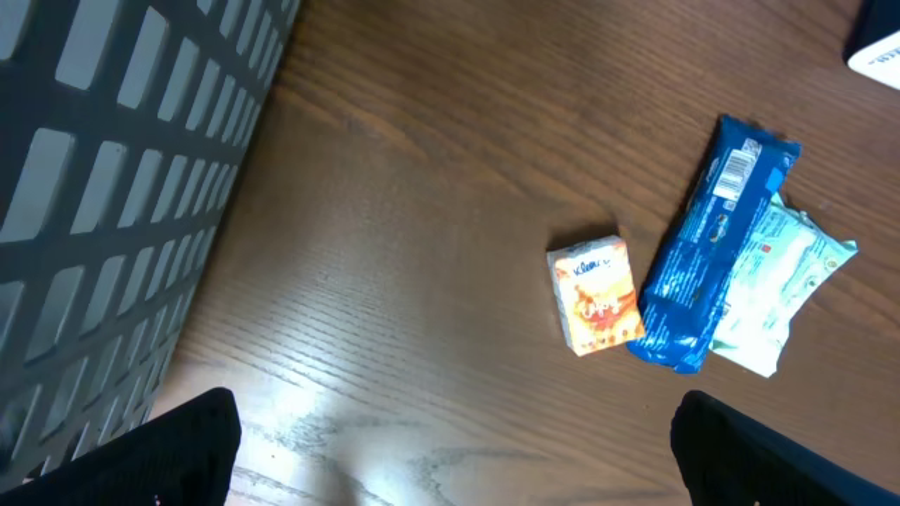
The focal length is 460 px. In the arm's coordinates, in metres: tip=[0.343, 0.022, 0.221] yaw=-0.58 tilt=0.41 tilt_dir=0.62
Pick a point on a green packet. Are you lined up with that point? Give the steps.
Green packet: at (789, 259)
Spot straight below the gripper: (399, 277)
Error right in the picture ≈ 0.276 m
Error up in the picture ≈ 0.016 m
Picture right, in the arm's axes = (cos(yaw), sin(yaw)) = (cos(-0.58), sin(-0.58)) = (0.836, -0.548)
Picture up, in the arm's axes = (-sin(yaw), cos(yaw)) = (0.548, 0.836)
Move = error right · picture right + error up · picture up = 0.276 · (0.836, -0.548) + 0.016 · (0.548, 0.836) = (0.240, -0.138) m
New position = tip + move = (0.343, 0.022) + (0.240, -0.138) = (0.583, -0.116) m
Length of the move = √(0.240² + (-0.138)²) = 0.277 m
Lined up (within 0.02 m)? 0.277 ≥ 0.02, so no
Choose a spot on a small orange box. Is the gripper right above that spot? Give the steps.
Small orange box: at (588, 266)
Spot straight below the gripper: (399, 277)
Error right in the picture ≈ 0.127 m
Error up in the picture ≈ 0.011 m
Picture right, in the arm's axes = (cos(yaw), sin(yaw)) = (cos(-0.58), sin(-0.58)) = (0.836, -0.548)
Picture up, in the arm's axes = (-sin(yaw), cos(yaw)) = (0.548, 0.836)
Move = error right · picture right + error up · picture up = 0.127 · (0.836, -0.548) + 0.011 · (0.548, 0.836) = (0.112, -0.060) m
New position = tip + move = (0.343, 0.022) + (0.112, -0.060) = (0.455, -0.038) m
Length of the move = √(0.112² + (-0.060)²) = 0.127 m
Lined up (within 0.02 m)? 0.127 ≥ 0.02, so no
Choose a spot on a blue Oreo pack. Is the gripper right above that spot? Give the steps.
Blue Oreo pack: at (682, 297)
Spot straight below the gripper: (399, 277)
Error right in the picture ≈ 0.203 m
Error up in the picture ≈ -0.013 m
Picture right, in the arm's axes = (cos(yaw), sin(yaw)) = (cos(-0.58), sin(-0.58)) = (0.836, -0.548)
Picture up, in the arm's axes = (-sin(yaw), cos(yaw)) = (0.548, 0.836)
Move = error right · picture right + error up · picture up = 0.203 · (0.836, -0.548) + (-0.013) · (0.548, 0.836) = (0.163, -0.122) m
New position = tip + move = (0.343, 0.022) + (0.163, -0.122) = (0.506, -0.100) m
Length of the move = √(0.163² + (-0.122)²) = 0.204 m
Lined up (within 0.02 m)? 0.204 ≥ 0.02, so no
